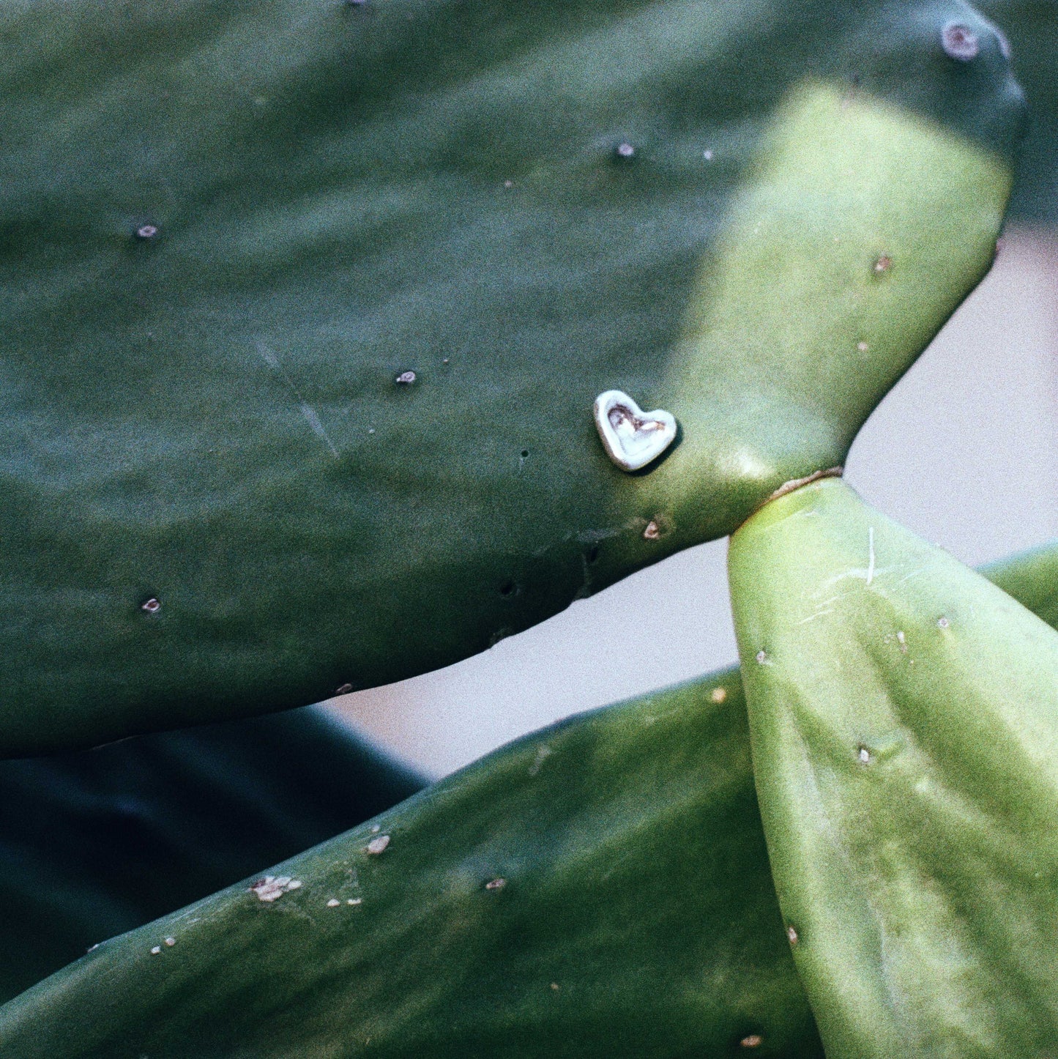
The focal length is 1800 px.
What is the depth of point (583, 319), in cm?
22.2
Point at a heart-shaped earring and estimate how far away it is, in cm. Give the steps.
Position in the image: (631, 430)
Opposite edges: (595, 403), (663, 451)
Apparent span = √((663 - 595)² + (451 - 403)²) = 83 px
Physical span ≈ 1.0 cm
Distance from the camera = focal length × physical span / apparent span = 1800 × 1.0 / 83 = 21.7 cm
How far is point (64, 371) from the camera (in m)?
0.21
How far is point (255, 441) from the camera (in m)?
0.21
